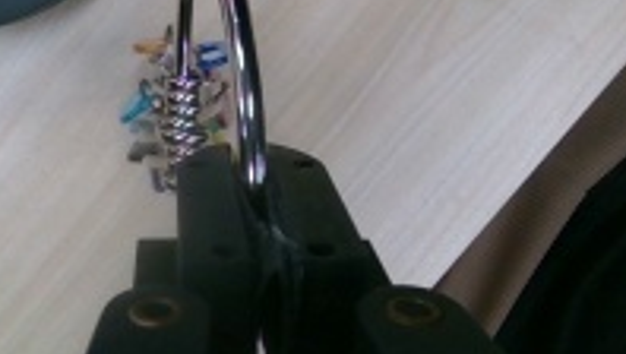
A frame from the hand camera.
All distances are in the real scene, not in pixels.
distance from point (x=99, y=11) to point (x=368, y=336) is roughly 22.7 cm
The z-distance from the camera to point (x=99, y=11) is 26.3 cm.
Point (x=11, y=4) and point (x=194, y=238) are 21.3 cm apart.
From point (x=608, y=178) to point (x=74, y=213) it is 27.9 cm.
